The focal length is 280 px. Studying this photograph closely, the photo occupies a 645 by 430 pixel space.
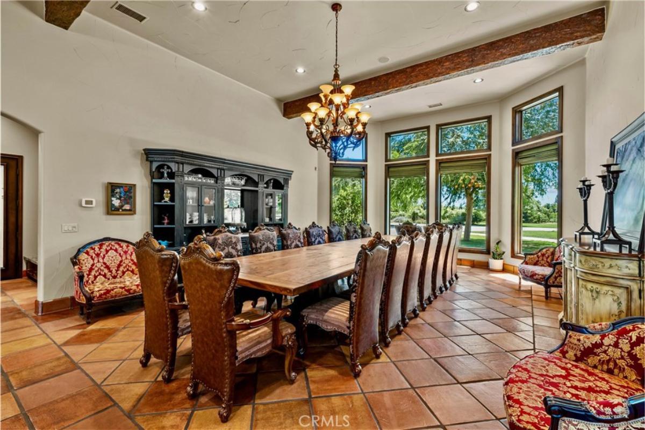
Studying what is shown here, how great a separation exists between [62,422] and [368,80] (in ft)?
18.1

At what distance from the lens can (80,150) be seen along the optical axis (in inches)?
141

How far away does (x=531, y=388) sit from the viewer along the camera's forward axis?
137 centimetres

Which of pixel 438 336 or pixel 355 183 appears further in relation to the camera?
pixel 355 183

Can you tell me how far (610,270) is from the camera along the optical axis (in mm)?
1952

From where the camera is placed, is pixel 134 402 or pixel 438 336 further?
pixel 438 336

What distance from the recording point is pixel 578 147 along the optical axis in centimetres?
450

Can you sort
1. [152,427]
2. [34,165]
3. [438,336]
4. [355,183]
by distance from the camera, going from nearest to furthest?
1. [152,427]
2. [438,336]
3. [34,165]
4. [355,183]

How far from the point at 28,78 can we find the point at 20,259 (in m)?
3.83

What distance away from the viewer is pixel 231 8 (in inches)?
129

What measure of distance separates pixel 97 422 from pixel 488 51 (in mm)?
5588

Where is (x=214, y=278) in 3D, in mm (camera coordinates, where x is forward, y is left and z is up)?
(1634, 631, -371)

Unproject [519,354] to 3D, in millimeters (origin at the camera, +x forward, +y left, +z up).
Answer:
(2537, -1783, -1263)

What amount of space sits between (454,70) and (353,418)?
4.58 meters

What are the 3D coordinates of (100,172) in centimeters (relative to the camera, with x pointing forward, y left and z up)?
(374, 296, 56)

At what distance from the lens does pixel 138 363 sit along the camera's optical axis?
237 cm

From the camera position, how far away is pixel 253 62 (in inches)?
177

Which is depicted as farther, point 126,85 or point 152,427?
point 126,85

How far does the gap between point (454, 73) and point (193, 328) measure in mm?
4710

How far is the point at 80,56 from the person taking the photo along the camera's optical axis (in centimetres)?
354

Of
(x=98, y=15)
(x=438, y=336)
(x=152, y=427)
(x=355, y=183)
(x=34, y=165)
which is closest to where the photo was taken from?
(x=152, y=427)

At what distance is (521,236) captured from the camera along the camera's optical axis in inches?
224

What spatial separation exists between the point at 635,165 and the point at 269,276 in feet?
10.5
